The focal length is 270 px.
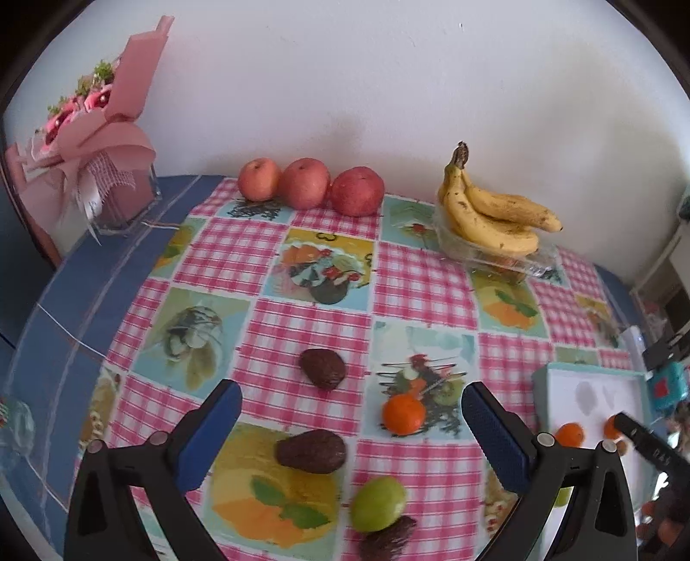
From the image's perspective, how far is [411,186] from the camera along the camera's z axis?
1.368 feet

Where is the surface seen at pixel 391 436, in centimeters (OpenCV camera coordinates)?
(3.8, 11.8, 21.3)

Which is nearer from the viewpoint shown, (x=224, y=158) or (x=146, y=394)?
(x=146, y=394)

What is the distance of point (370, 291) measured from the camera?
29.7cm

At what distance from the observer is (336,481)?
0.607 ft

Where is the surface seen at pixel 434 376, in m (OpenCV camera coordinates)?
(0.085, 0.073, 0.250)

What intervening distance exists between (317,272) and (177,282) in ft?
0.585

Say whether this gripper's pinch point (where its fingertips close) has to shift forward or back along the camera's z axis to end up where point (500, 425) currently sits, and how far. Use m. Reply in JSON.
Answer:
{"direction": "back", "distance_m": 0.057}

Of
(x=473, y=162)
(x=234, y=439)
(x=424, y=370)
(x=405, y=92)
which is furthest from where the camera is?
(x=473, y=162)

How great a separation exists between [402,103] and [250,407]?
0.440 m

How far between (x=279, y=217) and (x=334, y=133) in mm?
168

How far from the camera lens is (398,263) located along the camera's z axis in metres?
0.329

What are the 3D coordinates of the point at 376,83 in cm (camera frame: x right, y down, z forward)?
(4.0, -32.7, 29.1)

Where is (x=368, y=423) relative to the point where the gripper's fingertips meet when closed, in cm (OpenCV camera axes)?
(1.8, 7.2, 8.8)

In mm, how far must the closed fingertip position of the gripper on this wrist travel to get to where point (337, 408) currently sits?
111

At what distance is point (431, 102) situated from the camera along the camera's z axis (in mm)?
301

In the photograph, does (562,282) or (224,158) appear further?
(224,158)

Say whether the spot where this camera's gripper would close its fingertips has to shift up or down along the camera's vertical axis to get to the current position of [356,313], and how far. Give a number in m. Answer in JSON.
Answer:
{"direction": "up", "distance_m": 0.024}

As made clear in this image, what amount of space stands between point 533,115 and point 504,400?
1.401 feet

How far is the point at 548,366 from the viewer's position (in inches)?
9.06

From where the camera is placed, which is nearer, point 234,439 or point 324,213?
point 234,439

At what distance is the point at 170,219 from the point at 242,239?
161 mm

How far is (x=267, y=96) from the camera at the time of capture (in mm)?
318

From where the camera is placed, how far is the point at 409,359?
25.8 cm

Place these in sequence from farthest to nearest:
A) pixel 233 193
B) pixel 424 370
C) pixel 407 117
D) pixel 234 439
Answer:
pixel 233 193 > pixel 407 117 > pixel 424 370 > pixel 234 439

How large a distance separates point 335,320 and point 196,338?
0.492ft

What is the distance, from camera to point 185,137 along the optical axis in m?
0.368
